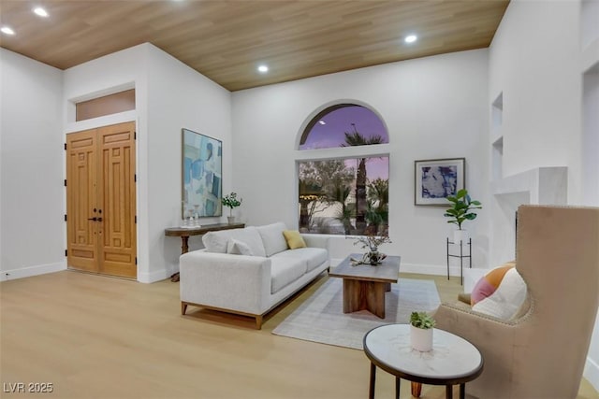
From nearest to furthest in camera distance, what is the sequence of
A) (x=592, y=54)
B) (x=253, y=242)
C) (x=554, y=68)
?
(x=592, y=54) < (x=554, y=68) < (x=253, y=242)

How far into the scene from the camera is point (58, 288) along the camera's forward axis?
12.9 ft

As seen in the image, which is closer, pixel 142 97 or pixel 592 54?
pixel 592 54

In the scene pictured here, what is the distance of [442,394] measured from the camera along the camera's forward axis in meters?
1.73

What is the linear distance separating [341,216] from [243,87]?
3362 millimetres

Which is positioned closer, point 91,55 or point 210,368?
point 210,368

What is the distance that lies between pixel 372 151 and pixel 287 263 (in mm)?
2761

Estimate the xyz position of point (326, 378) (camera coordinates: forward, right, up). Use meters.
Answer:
(1.92, 0.18, -1.22)

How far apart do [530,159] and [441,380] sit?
270 centimetres

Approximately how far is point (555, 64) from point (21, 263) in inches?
283

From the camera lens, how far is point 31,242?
15.0ft

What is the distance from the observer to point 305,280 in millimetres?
3627

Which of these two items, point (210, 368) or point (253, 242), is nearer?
point (210, 368)

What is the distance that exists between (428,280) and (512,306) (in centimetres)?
295

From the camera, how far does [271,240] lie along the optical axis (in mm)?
4156

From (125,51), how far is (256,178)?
3.01 metres

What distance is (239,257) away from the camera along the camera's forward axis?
2.77 meters

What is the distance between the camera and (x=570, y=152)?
2.16 metres

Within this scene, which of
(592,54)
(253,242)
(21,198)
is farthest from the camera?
(21,198)

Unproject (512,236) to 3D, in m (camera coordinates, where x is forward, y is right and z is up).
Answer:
(3.41, 2.57, -0.45)

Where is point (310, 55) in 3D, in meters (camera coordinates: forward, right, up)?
(4.62, 0.18, 2.36)

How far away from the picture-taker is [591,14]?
1.99 m

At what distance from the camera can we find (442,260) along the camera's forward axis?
4605 mm
